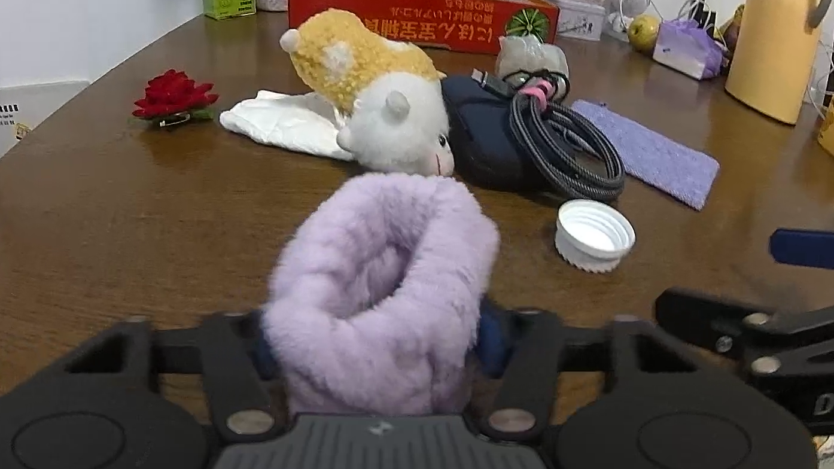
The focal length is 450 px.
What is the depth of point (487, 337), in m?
0.103
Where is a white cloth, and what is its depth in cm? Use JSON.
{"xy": [296, 122], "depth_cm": 29.0}
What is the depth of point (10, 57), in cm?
80.7
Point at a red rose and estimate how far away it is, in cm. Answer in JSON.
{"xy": [173, 92], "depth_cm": 28.6}
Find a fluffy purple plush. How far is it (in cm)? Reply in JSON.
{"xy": [370, 319], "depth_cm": 9.9}
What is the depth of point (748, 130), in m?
0.412
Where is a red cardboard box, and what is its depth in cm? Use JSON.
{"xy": [456, 14], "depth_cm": 49.4}
